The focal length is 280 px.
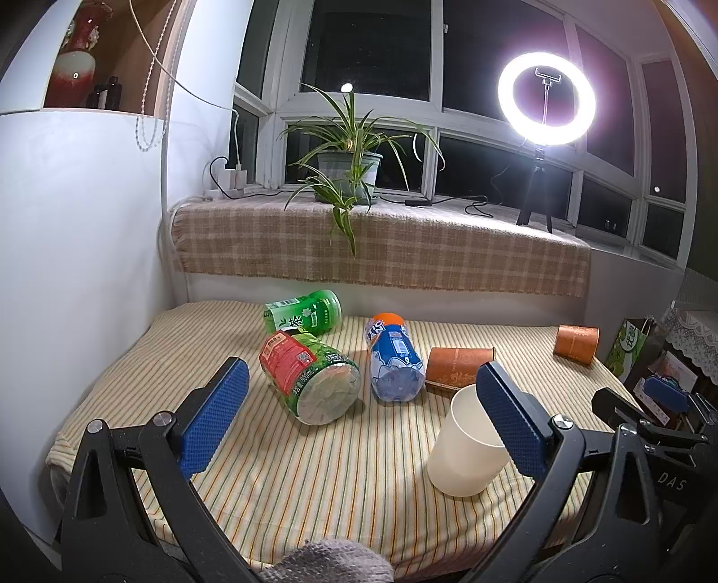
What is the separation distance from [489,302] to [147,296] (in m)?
0.704

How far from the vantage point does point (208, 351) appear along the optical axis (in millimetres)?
373

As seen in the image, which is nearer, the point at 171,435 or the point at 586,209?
the point at 171,435

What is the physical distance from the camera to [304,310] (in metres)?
0.424

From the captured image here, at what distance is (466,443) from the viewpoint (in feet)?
0.551

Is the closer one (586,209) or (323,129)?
(323,129)

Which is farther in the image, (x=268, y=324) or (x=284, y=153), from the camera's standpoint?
(x=284, y=153)

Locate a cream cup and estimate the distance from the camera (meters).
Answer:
(465,444), 0.170 meters

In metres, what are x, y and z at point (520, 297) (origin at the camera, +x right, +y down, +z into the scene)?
(0.350, 0.028, 0.529)

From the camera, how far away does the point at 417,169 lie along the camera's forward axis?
1.176m

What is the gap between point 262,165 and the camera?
3.578 ft

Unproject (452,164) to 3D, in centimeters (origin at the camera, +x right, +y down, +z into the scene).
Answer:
(43.6, -56.4, 115.5)

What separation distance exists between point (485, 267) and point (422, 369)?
29.2cm

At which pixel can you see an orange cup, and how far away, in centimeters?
(458,366), 31.4 centimeters

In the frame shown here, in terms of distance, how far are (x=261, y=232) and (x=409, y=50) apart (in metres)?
1.173

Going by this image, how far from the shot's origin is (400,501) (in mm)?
192

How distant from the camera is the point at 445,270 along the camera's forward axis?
50.6cm

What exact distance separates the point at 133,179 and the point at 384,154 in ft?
3.436

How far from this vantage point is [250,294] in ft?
1.736
